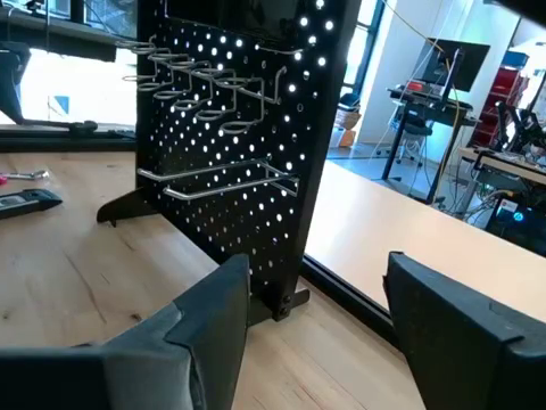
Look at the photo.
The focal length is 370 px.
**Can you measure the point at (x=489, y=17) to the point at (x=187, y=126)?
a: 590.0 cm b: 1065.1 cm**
a

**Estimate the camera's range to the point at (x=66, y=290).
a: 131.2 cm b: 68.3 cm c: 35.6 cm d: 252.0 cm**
c

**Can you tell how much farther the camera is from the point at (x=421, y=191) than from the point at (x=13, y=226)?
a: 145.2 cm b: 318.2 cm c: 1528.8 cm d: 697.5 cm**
b

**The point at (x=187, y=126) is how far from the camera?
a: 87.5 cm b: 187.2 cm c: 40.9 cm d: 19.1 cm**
c

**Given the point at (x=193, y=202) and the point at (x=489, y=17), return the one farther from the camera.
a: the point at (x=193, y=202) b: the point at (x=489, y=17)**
b

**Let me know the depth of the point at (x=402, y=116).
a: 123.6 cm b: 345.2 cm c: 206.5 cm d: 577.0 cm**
b

